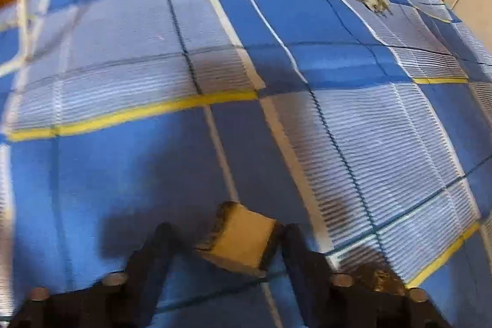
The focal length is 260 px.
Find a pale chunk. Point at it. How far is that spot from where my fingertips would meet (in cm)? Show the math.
Where the fingertips would meet: at (226, 228), depth ≈ 13.1 cm
Pale chunk: at (240, 240), depth ≈ 10.1 cm
Ahead = object depth − fingertip depth = 10.1 − 13.1 = -3.0 cm
Right of the fingertips ≈ 0.6 cm
Down from the fingertips ≈ -0.3 cm
Straight-line distance = √(ahead² + right² + down²) = √((-3.0)² + 0.6² + (-0.3)²) = 3.1 cm
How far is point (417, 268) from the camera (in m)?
0.131
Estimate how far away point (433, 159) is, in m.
0.173
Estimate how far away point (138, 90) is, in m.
0.158
